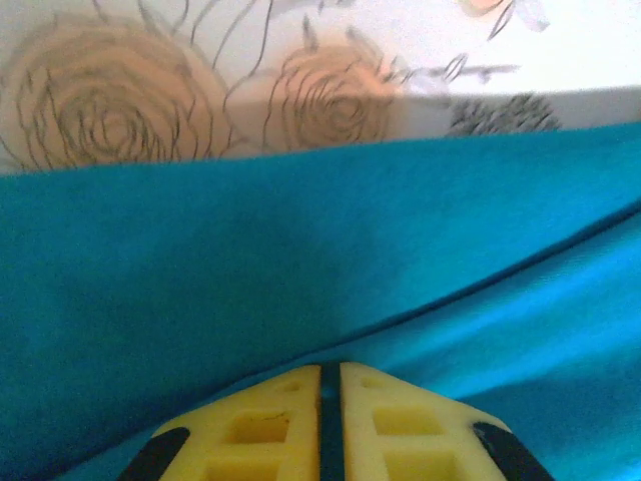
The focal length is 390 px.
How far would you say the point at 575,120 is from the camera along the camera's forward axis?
0.321 ft

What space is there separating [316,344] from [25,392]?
0.058 m

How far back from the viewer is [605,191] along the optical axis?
0.090m

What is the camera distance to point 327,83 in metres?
0.080

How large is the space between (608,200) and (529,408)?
0.179 feet

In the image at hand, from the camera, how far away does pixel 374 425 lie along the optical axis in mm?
66

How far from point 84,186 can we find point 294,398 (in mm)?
55

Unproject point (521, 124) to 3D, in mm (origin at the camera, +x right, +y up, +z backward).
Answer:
(48, 28, -94)

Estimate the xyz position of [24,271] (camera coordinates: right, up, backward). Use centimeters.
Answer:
(-5.5, -0.6, -7.1)

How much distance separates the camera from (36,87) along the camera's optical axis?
0.221 ft

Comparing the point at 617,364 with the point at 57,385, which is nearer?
the point at 57,385

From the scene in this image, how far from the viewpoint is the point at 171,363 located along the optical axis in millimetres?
81

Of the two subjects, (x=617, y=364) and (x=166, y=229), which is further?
(x=617, y=364)

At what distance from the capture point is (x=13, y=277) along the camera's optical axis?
0.233ft

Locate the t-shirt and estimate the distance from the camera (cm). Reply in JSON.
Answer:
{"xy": [250, 262], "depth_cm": 8.0}

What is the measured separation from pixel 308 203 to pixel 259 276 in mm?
18

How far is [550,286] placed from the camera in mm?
92
